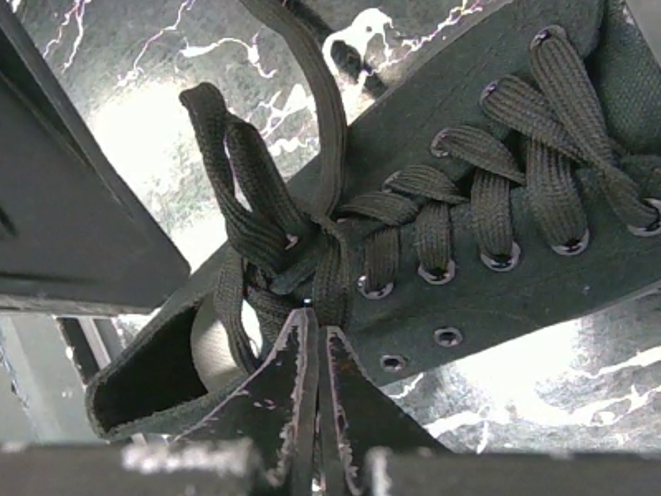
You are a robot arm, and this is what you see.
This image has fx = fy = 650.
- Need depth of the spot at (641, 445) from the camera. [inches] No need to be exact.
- I'd estimate 7 inches.
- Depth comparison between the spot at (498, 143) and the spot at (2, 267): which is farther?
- The spot at (498, 143) is the more distant one.
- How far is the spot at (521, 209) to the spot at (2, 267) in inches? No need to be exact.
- Straight line: 4 inches.
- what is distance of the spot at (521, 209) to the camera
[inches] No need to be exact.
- Around 6 inches.
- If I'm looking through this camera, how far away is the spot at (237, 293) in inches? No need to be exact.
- 6 inches or so.
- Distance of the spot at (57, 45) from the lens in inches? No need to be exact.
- Depth: 13 inches.
